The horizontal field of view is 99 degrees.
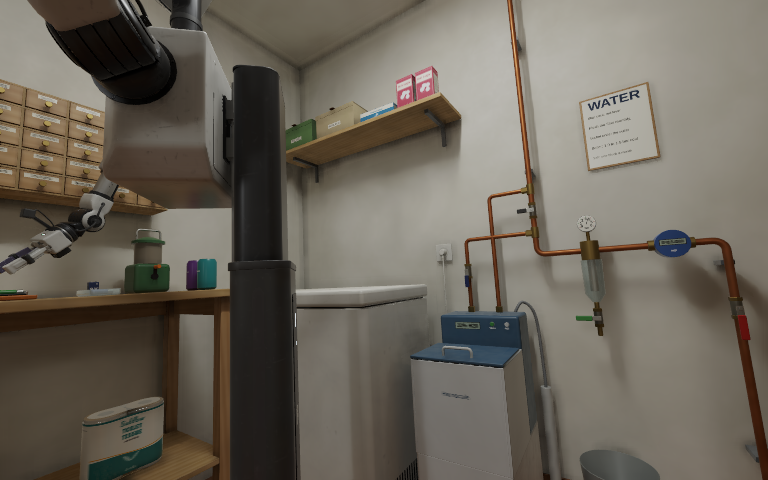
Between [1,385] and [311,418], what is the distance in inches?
39.15

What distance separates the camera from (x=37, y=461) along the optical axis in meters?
1.097

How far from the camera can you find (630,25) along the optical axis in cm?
127.6

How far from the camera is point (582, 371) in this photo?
1282 millimetres

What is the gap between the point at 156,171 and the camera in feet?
1.902

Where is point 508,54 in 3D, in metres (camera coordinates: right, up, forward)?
(0.583, 0.869, 1.530)

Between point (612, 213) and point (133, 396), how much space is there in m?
2.049

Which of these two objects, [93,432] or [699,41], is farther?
[699,41]

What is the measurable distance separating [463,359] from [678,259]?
846 mm

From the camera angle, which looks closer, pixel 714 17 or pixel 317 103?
pixel 714 17

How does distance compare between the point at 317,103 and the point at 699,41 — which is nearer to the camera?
the point at 699,41

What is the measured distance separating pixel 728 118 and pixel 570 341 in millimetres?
942

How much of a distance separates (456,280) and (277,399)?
1.141 meters

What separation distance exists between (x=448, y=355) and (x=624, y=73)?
1.279 meters

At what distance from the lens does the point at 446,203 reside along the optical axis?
5.409ft

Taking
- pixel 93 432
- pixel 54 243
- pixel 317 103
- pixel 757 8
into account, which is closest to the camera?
pixel 54 243

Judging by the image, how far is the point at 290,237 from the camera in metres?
2.112

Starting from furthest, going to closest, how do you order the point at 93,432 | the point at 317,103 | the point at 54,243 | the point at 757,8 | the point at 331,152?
the point at 317,103 > the point at 331,152 > the point at 757,8 > the point at 93,432 > the point at 54,243

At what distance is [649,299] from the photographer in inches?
46.68

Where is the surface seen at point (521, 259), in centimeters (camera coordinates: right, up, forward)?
(60.4, -8.6, 143.5)

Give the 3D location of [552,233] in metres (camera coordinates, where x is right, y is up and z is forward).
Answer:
(0.709, 0.027, 1.375)

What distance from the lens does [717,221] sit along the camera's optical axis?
3.617ft

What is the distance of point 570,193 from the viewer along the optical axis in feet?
4.425
